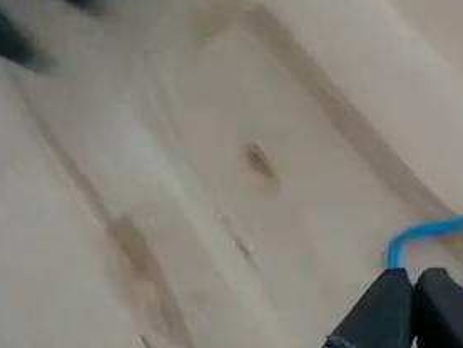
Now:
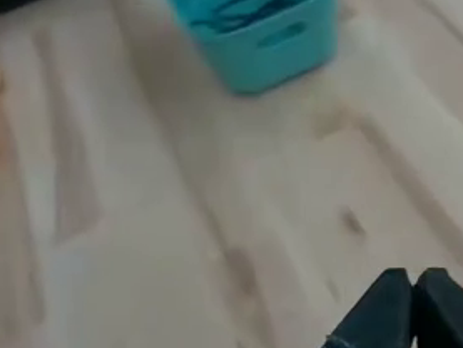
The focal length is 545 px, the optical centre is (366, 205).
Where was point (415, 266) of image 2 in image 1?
[344, 209]
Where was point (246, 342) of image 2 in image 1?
[154, 336]
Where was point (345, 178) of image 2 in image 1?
[241, 98]
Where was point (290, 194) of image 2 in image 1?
[175, 132]
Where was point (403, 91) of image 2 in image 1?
out of view
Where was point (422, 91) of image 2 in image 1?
out of view
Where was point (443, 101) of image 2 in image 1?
out of view
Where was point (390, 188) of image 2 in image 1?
[300, 104]
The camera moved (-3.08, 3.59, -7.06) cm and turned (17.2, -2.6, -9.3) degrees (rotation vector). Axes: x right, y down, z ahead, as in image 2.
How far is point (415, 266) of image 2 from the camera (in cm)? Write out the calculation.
Same point in image 1: (344, 209)
Lens distortion: small
Corrected for the turn = (344, 209) rotated by (-17.2, 2.6, 9.3) degrees = (354, 375)
Parallax in y = 375 - 266 = 109 px
Pixels from centre = 375 - 205 = 170 px
Depth = (focal length × move down - pixels from centre × move ahead) / parallax = (545 × 3.59 - 170 × (-7.06)) / 109 = (1956.55 - (-1200.2)) / 109 = 3156.75 / 109 = 29.0 cm
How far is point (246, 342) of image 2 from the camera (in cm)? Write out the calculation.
Same point in image 1: (154, 336)
Lens distortion: small
Corrected for the turn = (154, 336) rotated by (-17.2, 2.6, 9.3) degrees = (125, 483)
Parallax in y = 483 - 342 = 141 px
Pixels from centre = 483 - 205 = 278 px
Depth = (focal length × move down - pixels from centre × move ahead) / parallax = (545 × 3.59 - 278 × (-7.06)) / 141 = (1956.55 - (-1962.68)) / 141 = 3919.23 / 141 = 27.8 cm
